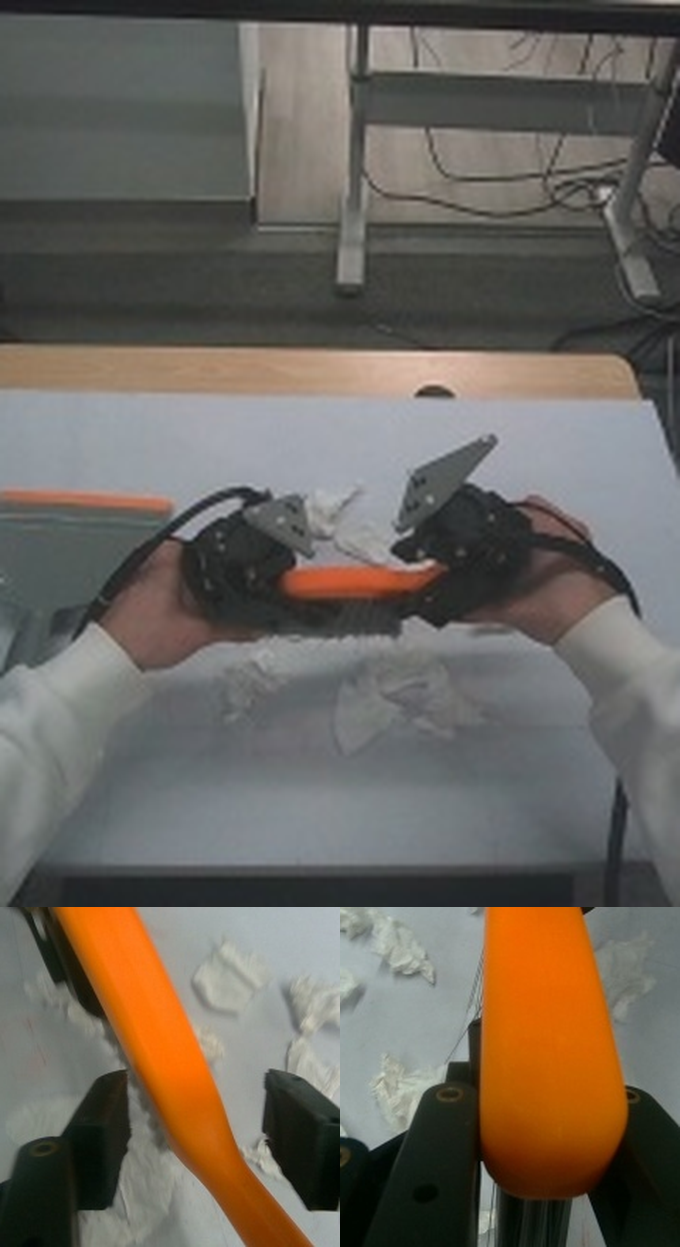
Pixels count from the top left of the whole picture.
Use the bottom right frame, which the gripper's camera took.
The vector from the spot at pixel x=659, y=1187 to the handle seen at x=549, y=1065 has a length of 0.029 metres.
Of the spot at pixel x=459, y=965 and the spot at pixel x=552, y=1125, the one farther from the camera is the spot at pixel x=459, y=965.
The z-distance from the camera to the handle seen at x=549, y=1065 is 0.069 metres.
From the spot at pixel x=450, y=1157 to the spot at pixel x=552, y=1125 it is 0.020 metres.
